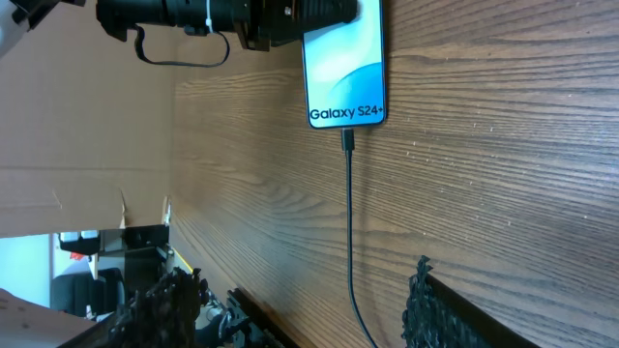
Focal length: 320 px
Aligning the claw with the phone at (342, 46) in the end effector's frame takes 32 mm to the right and 57 mm up.
